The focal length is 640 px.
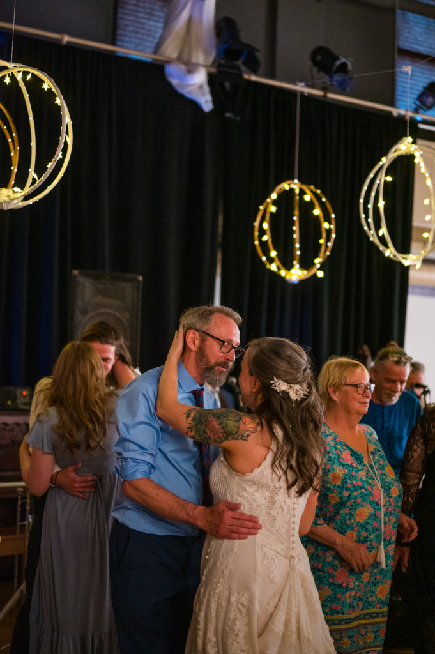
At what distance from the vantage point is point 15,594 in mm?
4117

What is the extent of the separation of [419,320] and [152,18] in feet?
15.9

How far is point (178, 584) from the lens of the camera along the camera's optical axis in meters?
2.35

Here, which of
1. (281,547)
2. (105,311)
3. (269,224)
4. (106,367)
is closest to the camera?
(281,547)

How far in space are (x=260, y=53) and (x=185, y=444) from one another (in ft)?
18.9

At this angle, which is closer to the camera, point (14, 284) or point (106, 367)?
point (106, 367)

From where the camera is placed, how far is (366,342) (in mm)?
7375

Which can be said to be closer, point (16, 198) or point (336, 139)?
point (16, 198)

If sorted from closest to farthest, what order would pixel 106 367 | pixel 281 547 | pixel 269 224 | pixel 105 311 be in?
pixel 281 547
pixel 106 367
pixel 105 311
pixel 269 224

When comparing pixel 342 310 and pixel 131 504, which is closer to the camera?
pixel 131 504

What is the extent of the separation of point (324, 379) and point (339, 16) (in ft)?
18.9

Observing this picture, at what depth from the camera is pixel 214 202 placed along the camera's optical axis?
661 centimetres

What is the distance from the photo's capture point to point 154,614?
227 centimetres

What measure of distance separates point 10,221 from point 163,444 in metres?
3.94

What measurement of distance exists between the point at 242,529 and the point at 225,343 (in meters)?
0.68

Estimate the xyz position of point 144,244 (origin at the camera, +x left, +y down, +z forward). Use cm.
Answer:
(73, -82, 633)

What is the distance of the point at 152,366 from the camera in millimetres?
6363

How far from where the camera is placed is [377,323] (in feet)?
24.3

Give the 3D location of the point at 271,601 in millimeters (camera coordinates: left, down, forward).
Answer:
(-181, 914, 2131)

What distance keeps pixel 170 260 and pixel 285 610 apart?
458 cm

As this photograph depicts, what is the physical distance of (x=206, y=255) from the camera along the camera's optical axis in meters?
6.50

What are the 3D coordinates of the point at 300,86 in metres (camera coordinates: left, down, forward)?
(-0.90, -2.60, 6.91)

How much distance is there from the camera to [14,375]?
573cm
